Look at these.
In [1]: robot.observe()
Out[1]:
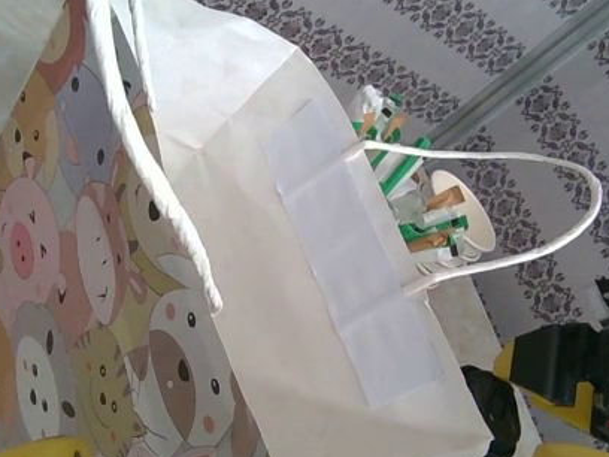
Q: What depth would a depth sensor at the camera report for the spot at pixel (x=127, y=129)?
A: around 10.2 centimetres
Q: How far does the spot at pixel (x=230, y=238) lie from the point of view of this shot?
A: around 32.4 centimetres
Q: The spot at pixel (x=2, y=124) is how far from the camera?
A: around 48.9 centimetres
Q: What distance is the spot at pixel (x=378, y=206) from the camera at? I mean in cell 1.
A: around 27.3 centimetres
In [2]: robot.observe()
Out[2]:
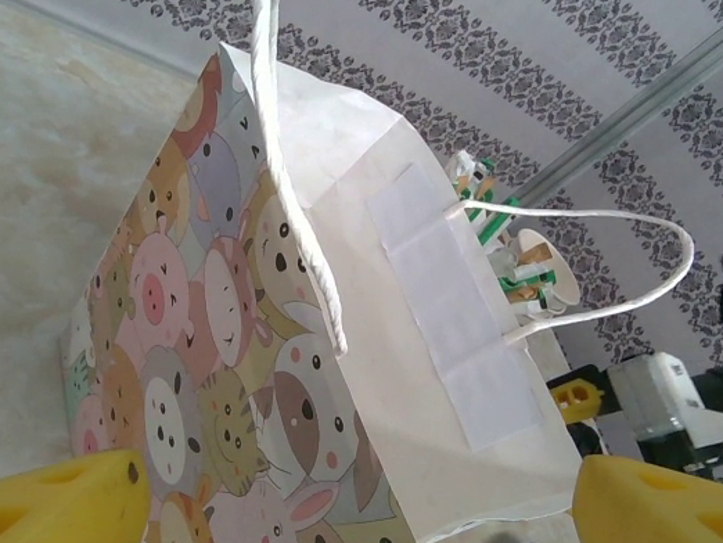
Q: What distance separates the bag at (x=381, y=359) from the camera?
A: around 30.0 centimetres
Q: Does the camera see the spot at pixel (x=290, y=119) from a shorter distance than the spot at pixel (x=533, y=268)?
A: yes
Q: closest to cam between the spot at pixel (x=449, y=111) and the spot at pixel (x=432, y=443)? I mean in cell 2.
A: the spot at pixel (x=432, y=443)
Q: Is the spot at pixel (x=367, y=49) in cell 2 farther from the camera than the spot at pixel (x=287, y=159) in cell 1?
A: yes
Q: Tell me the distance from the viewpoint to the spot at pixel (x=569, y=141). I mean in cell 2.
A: around 97.5 centimetres
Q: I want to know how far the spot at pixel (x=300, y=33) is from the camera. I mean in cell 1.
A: around 80.8 centimetres
